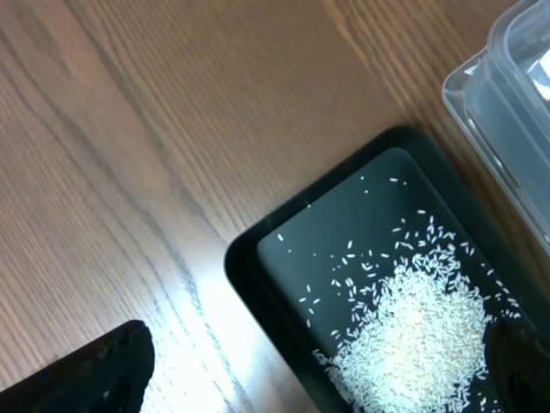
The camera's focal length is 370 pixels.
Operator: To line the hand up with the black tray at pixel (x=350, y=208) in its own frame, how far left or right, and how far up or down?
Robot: right 3.0 centimetres, then down 7.0 centimetres
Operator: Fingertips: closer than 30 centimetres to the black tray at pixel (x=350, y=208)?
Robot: yep
